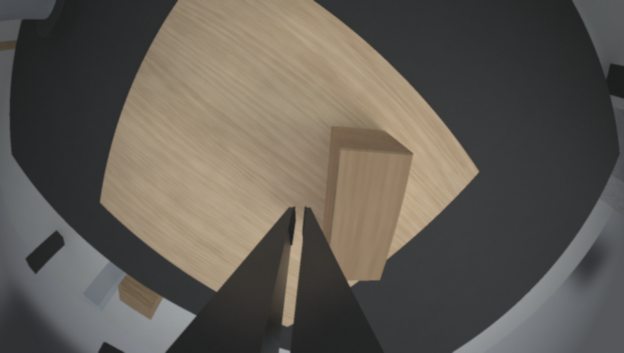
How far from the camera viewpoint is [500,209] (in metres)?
0.20

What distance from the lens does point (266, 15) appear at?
13.8 cm

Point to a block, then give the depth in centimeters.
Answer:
(363, 198), 12.7 centimeters

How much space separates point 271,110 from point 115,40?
0.18 metres

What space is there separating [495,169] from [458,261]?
12.0 cm

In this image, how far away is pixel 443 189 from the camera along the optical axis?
19.1 cm

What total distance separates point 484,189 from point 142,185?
1.147 feet

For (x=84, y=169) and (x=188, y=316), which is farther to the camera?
(x=188, y=316)

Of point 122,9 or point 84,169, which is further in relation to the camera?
point 84,169

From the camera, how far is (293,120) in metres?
0.17

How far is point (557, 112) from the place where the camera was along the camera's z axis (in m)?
0.15

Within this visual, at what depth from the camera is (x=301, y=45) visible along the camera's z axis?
0.15 metres

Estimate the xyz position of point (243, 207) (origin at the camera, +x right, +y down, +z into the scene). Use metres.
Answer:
(-0.061, 0.028, 0.201)

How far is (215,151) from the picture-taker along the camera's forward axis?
0.591 feet

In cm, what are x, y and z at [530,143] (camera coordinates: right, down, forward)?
(23.5, -3.5, 17.1)

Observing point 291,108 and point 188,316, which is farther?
point 188,316

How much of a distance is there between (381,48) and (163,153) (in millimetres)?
202

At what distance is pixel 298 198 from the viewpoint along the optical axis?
0.20 m
